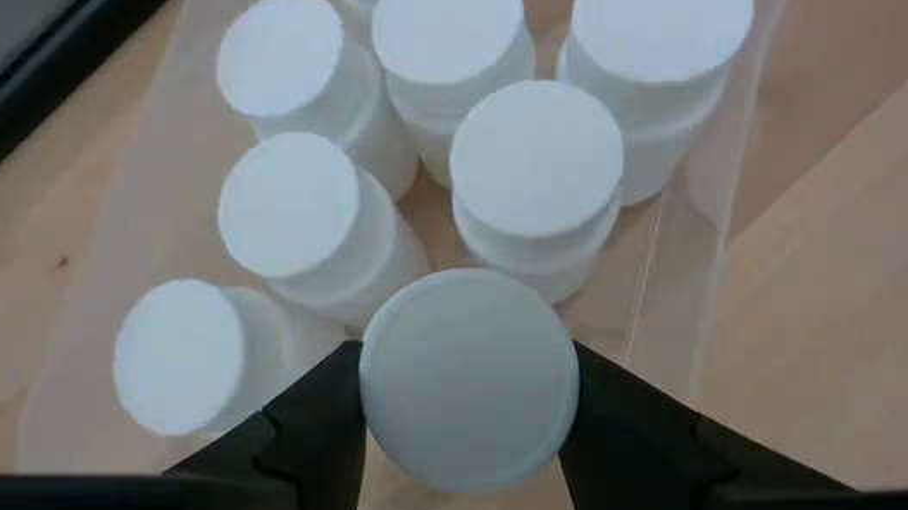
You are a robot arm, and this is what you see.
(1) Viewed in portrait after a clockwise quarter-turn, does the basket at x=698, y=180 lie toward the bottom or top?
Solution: Bottom
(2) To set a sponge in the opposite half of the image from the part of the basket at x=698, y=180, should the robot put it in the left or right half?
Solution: Left
